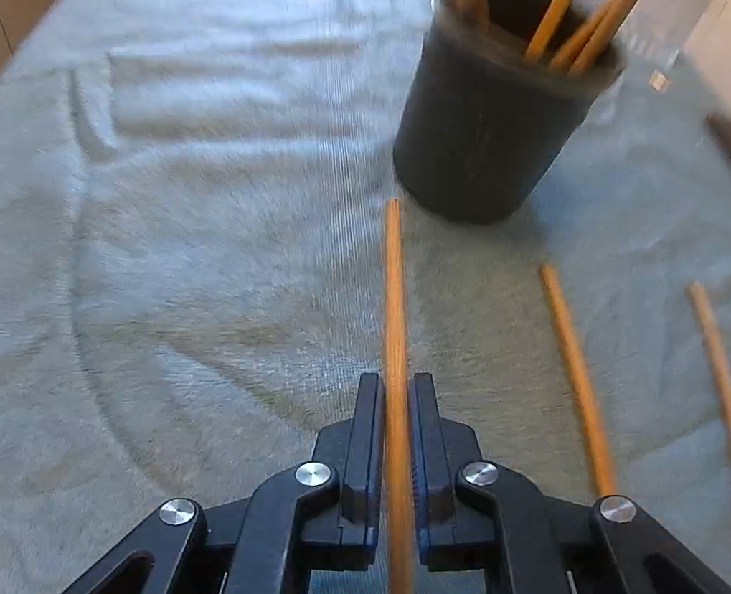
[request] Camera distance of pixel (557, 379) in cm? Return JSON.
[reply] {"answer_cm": 17.8}
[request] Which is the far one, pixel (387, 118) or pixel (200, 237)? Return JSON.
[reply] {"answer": "pixel (387, 118)"}
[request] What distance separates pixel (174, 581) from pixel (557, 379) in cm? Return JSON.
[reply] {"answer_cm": 16.9}
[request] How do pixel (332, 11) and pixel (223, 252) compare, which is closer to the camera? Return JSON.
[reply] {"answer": "pixel (223, 252)"}
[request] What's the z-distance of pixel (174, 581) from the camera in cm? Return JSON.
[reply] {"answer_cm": 5.4}
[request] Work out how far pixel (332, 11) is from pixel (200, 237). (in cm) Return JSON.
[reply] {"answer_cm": 21.9}
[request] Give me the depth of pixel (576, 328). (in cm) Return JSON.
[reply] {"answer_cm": 19.1}
